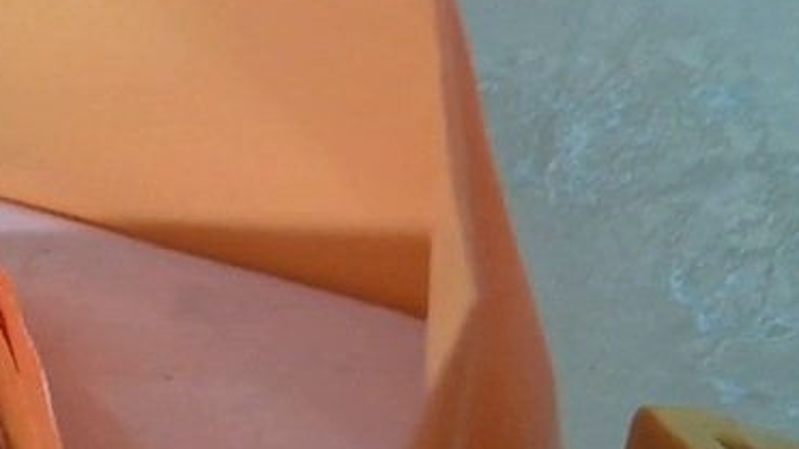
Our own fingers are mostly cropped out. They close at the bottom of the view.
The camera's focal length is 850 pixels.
**How far does the hand have to reach forward to get level with the box located at x=248, y=383? Measure in m.**
It's 0.113 meters.

**Lateral offset, tool tip to the box located at x=248, y=383? Measure in m.**
Looks like 0.019 meters to the left.

